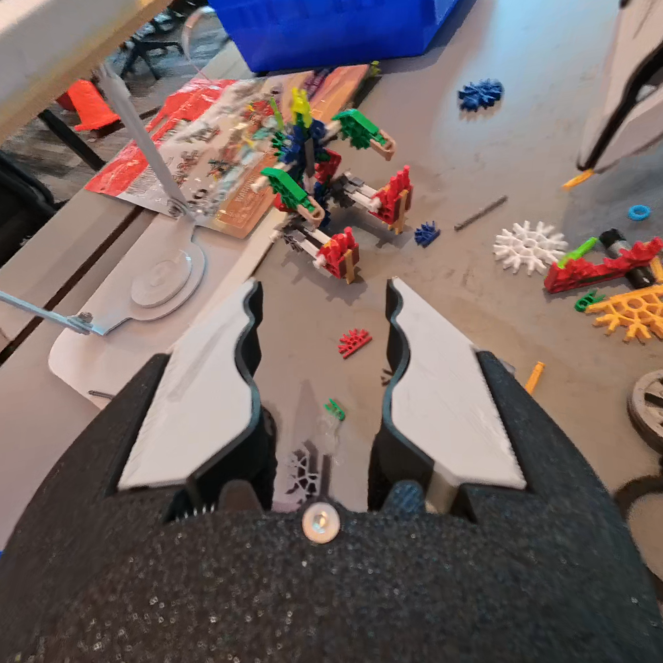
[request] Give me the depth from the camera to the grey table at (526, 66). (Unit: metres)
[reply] ~0.277 metres.
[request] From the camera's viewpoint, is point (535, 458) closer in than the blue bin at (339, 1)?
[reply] Yes.
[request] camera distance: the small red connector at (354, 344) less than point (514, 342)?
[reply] No.
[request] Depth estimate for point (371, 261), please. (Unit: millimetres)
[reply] ~236 millimetres.
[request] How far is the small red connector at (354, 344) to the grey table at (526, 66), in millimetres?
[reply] ~298 millimetres.
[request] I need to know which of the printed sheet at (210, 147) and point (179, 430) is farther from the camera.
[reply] The printed sheet at (210, 147).
